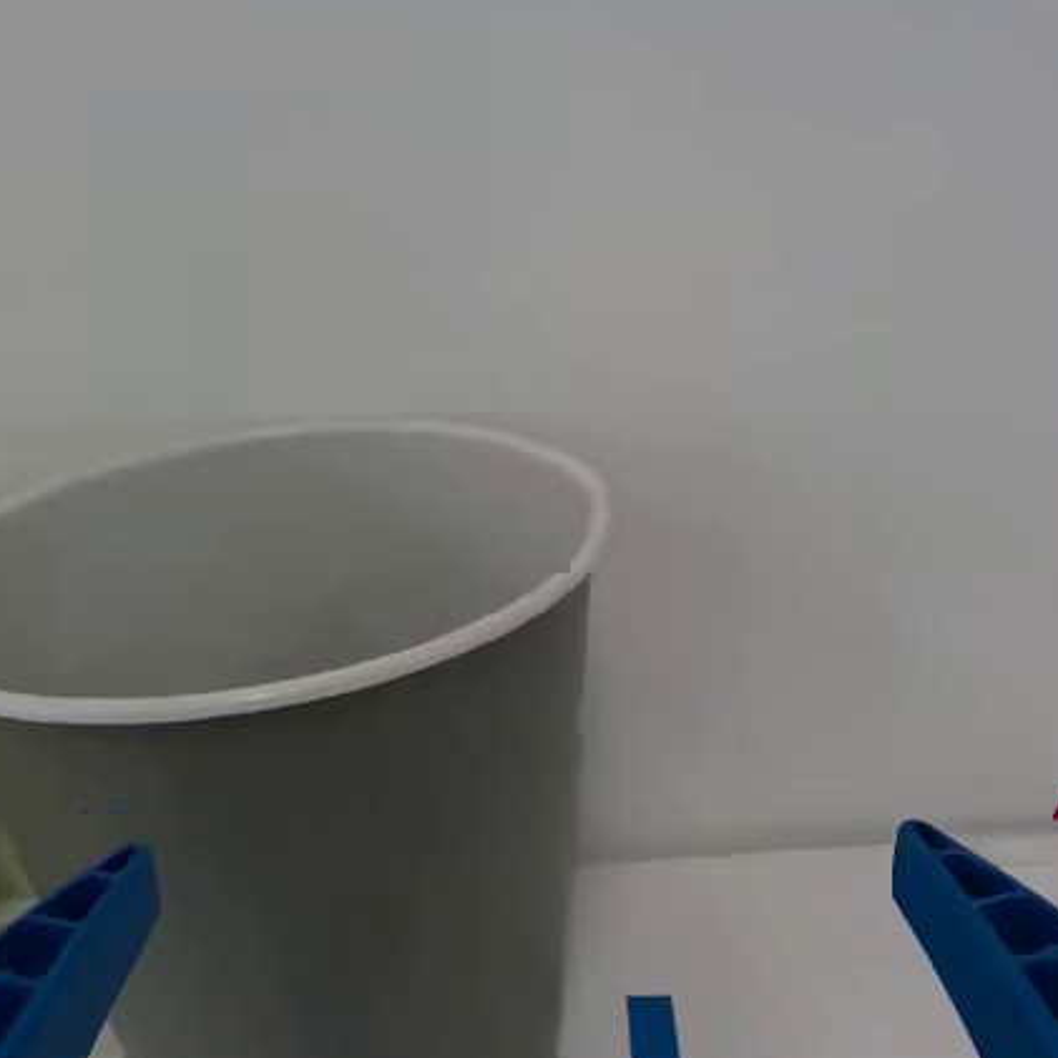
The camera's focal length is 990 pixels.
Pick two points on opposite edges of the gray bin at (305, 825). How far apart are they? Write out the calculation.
Real span ≈ 16.2 cm
Edge pixels: (8, 834), (574, 834)
Apparent span = 574 - 8 = 566 px
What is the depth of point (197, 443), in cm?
37.5
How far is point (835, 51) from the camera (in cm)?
33.9
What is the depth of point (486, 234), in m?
0.361
